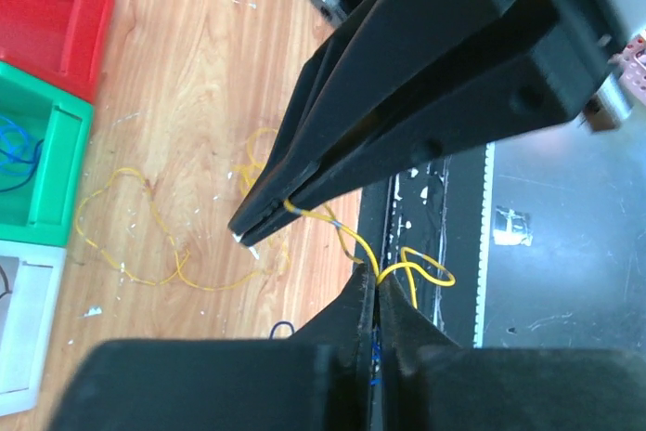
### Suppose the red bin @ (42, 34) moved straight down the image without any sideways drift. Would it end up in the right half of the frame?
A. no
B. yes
A

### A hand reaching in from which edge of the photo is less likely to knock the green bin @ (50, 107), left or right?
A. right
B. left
A

